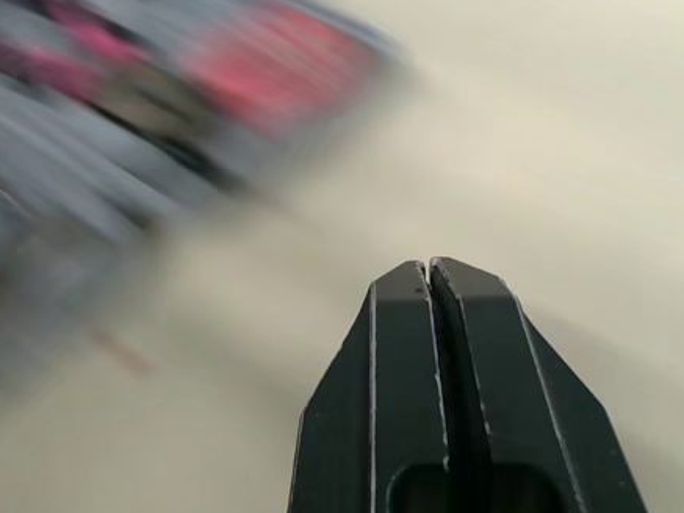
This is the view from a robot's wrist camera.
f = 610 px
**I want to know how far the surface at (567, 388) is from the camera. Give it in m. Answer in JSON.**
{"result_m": 0.063}

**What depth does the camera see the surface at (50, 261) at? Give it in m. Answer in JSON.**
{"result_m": 0.185}

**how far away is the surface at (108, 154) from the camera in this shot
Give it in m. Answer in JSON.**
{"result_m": 0.208}

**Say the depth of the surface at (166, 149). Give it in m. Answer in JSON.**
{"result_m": 0.208}

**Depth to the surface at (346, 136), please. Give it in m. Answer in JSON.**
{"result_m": 0.216}

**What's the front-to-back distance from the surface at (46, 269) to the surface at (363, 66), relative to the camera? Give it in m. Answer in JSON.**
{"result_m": 0.058}

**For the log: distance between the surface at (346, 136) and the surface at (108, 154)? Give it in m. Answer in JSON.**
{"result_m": 0.081}

